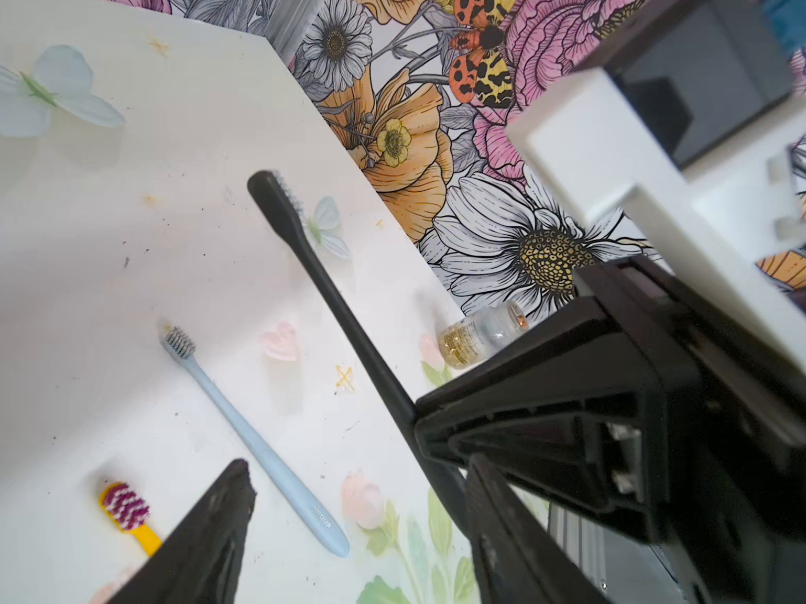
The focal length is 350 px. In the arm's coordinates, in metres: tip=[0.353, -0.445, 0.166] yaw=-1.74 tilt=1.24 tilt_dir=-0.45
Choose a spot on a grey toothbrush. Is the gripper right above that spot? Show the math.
Grey toothbrush: pixel (178, 345)
Going straight down, the gripper lands at: (175, 529)
Offset right in the image ≈ -0.029 m
Offset up in the image ≈ 0.094 m
Image right, in the arm's axes = (cos(yaw), sin(yaw)) = (cos(-1.74), sin(-1.74)) = (-0.168, -0.986)
Image up, in the arm's axes = (-sin(yaw), cos(yaw)) = (0.986, -0.168)
Move = offset right * image right + offset up * image up = -0.029 * (-0.168, -0.986) + 0.094 * (0.986, -0.168) = (0.098, 0.013) m
Goal = tip + move = (0.353, -0.445) + (0.098, 0.013) = (0.451, -0.432) m
Distance to move = sqrt(0.098^2 + 0.013^2) = 0.099 m
Lined up (within 0.02 m)? 0.099 >= 0.02, so no
